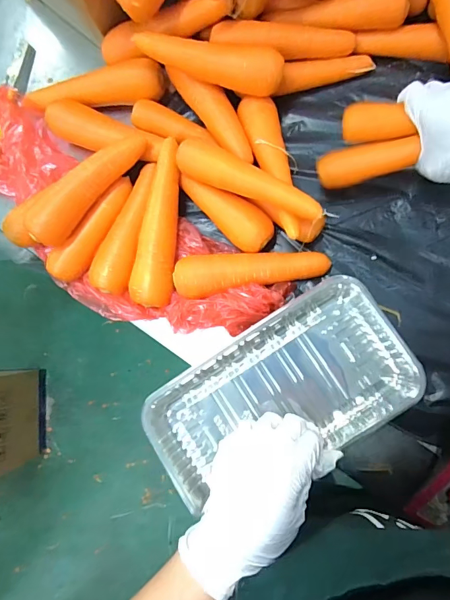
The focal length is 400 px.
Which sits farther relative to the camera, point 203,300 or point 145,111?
point 145,111

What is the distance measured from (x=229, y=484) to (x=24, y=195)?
430 millimetres

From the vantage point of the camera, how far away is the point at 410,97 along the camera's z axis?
1.294ft

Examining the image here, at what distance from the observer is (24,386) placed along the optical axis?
1.425 metres

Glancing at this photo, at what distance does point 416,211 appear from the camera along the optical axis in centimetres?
47.1

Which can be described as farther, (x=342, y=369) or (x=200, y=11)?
(x=200, y=11)

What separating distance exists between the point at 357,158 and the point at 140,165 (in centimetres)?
26.1

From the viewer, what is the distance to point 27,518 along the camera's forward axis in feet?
4.370

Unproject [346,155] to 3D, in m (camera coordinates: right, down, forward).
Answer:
(0.133, -0.157, 0.436)

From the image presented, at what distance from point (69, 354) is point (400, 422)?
1.158 meters

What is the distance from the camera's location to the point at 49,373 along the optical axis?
1.349 meters

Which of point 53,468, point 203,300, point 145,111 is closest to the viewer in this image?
point 203,300

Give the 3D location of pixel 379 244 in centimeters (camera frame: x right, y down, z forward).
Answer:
(18.4, -6.5, 47.5)

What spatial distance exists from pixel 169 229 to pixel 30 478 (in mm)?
1213

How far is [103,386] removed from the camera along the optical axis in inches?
52.69

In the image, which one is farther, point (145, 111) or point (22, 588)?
point (22, 588)

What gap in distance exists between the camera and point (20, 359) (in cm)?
132.3

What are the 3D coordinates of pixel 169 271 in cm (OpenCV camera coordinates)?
(-6.5, -3.4, 47.3)

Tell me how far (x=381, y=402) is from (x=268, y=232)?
21.9 centimetres

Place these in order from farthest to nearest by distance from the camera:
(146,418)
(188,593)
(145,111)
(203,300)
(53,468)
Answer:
(53,468) → (145,111) → (203,300) → (146,418) → (188,593)

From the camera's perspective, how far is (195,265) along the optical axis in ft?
1.480

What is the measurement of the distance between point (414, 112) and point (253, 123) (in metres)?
0.171

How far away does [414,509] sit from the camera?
405 millimetres
